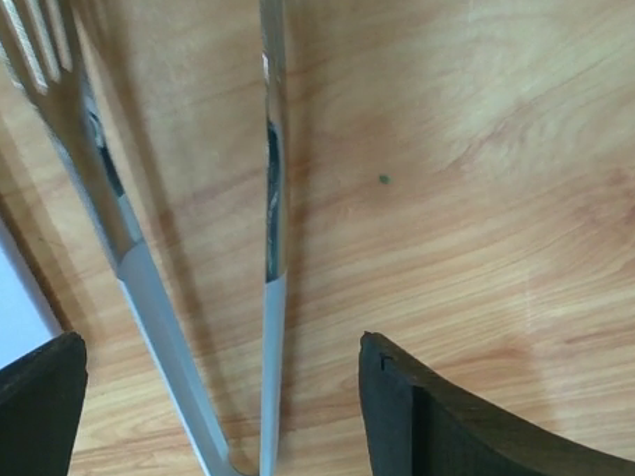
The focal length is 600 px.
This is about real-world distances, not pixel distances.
How far are the spot at (187, 218) and the spot at (28, 443) from each other?
10.2 cm.
Estimate how far the spot at (105, 429) lies from the spot at (476, 409) in the physical scene.
19.8 cm.
Tell me the distance from the viewpoint to the spot at (476, 409).
9.9 cm.
